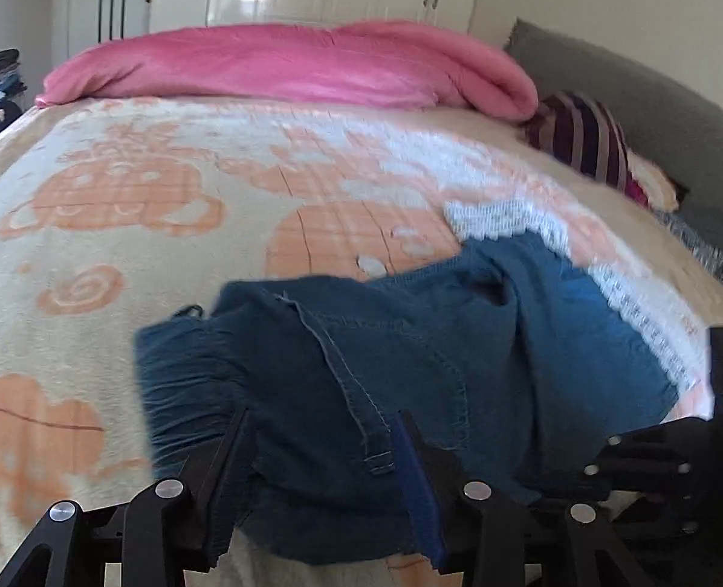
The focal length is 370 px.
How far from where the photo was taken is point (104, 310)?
211mm

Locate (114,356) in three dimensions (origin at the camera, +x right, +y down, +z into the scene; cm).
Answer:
(-14.8, 3.6, 18.6)

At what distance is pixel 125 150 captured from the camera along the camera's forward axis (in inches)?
16.15

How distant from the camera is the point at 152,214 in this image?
0.31 meters

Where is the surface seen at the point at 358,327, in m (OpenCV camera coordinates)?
(-0.001, 0.019, 0.209)

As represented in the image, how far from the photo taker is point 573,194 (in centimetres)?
73.0

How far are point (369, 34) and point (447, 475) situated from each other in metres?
1.44

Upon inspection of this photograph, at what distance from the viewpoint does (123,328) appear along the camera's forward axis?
0.671 ft

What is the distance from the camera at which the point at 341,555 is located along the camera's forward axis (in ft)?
0.43

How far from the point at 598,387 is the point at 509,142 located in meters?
0.92

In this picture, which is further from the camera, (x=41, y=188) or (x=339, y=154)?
(x=339, y=154)

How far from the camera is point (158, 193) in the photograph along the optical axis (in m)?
0.34

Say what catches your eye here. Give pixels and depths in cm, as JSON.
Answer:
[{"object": "pink duvet", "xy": [303, 63], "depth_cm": 75.6}, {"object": "pants", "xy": [424, 352], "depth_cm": 22.1}, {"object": "bed", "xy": [25, 304], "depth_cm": 19.1}]

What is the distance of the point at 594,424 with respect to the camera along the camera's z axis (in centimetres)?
23.1

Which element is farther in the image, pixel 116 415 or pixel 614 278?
pixel 614 278

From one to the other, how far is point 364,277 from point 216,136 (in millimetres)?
361

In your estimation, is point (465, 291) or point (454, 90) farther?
point (454, 90)

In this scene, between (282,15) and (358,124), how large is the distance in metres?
2.21
